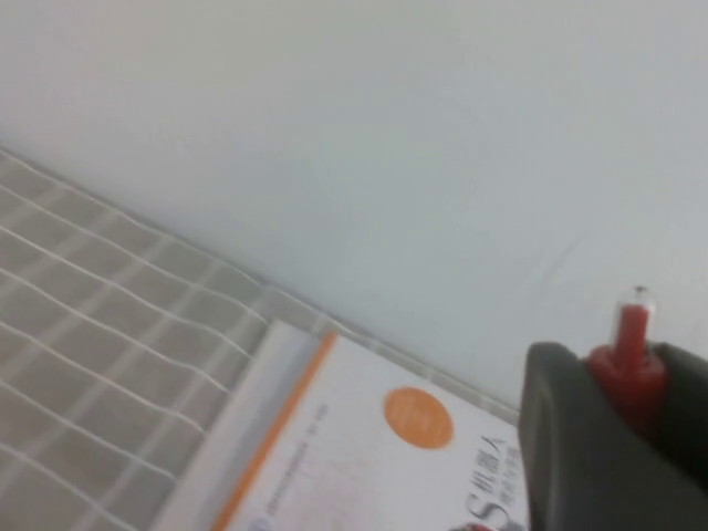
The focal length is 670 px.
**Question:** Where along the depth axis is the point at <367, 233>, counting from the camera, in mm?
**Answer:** 525

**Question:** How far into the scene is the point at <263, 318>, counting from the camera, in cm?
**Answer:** 53.1

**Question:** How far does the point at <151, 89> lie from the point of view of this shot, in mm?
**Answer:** 524

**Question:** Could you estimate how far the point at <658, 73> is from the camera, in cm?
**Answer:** 39.4

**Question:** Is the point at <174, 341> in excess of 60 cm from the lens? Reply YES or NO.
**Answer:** NO

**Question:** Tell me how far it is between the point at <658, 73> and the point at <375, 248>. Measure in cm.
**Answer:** 23.0

